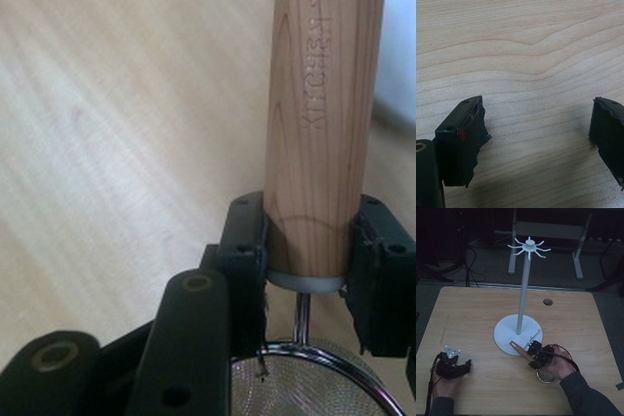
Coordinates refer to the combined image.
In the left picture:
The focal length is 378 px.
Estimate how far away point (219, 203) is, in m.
0.150
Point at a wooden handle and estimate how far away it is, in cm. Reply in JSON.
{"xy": [325, 104], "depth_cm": 8.4}
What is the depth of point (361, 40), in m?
0.082
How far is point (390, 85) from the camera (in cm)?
14.0
